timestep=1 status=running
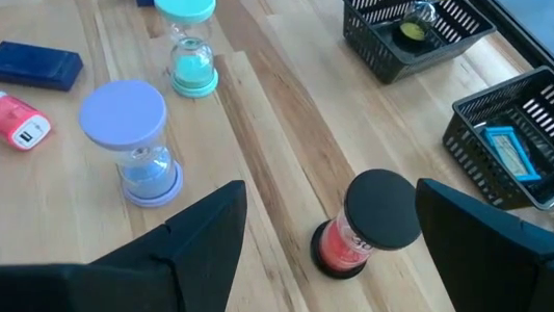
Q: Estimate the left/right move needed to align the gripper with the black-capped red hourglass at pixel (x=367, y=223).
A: right: 2.2 centimeters
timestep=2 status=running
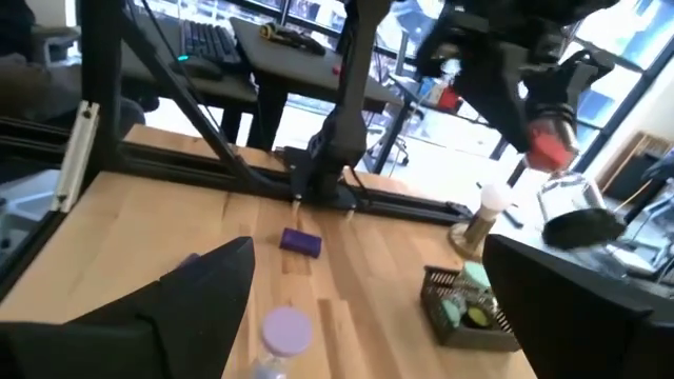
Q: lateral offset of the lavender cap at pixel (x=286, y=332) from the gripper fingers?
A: left: 5.9 centimeters
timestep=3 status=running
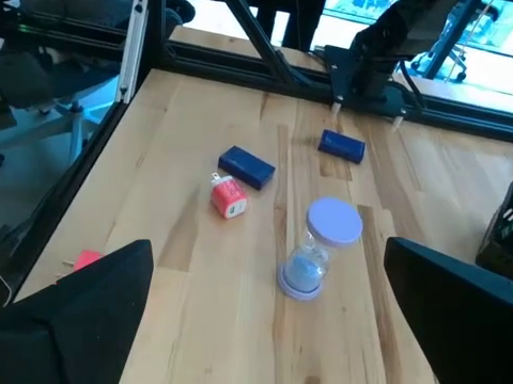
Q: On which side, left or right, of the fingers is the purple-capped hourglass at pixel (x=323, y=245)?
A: right
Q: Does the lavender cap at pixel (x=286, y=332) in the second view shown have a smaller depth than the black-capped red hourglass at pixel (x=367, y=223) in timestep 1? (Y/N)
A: N
